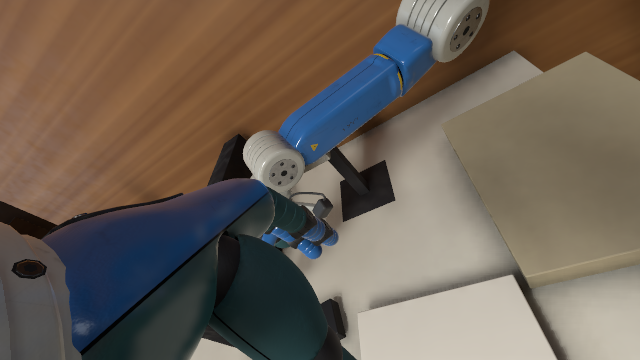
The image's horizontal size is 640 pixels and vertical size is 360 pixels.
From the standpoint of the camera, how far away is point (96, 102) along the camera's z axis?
2.270ft

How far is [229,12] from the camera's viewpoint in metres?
0.552

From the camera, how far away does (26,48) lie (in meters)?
0.600

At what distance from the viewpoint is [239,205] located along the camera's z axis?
102 mm

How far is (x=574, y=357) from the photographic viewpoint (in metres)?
0.290

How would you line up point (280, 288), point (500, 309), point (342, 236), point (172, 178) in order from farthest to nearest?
point (172, 178) → point (342, 236) → point (500, 309) → point (280, 288)

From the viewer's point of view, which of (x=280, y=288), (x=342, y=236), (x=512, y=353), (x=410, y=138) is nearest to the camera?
(x=280, y=288)

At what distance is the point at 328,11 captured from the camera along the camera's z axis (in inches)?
21.68

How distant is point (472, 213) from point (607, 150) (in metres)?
0.177

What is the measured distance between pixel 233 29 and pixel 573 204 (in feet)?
2.112

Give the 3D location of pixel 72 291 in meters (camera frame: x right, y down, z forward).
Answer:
(-0.043, 0.019, 0.048)

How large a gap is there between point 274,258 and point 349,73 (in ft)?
1.205

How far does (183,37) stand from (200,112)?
18.2 centimetres

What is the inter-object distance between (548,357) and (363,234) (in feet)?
1.045

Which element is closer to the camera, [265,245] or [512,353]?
[265,245]

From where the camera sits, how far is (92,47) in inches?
23.58

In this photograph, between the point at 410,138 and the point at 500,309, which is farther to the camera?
the point at 410,138

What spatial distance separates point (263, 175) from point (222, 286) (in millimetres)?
283

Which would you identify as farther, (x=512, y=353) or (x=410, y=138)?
(x=410, y=138)

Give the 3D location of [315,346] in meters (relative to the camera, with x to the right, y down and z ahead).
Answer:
(-0.001, 0.052, 0.087)

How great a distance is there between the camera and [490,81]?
23.26 inches

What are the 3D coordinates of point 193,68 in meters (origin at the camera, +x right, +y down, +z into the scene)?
(-0.290, -0.256, 0.631)

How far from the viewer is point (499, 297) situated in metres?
0.330
